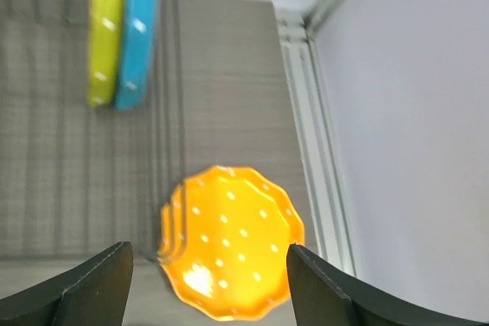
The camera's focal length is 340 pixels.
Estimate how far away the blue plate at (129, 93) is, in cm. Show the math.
Real size ≈ 2.9 cm
Edge pixels: (121, 53), (153, 56)
Size in pixels = sqrt((153 - 121)^2 + (56 - 53)^2) = 32 px
Distance from the camera = focal length * real size / size in pixels = 340 * 2.9 / 32 = 30.8 cm
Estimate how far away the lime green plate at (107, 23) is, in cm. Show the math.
Real size ≈ 2.7 cm
Edge pixels: (89, 52), (120, 53)
Size in pixels = sqrt((120 - 89)^2 + (53 - 52)^2) = 31 px
Distance from the camera = focal length * real size / size in pixels = 340 * 2.7 / 31 = 29.6 cm
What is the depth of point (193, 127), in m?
0.475
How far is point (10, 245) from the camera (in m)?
0.380
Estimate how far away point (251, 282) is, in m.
0.439
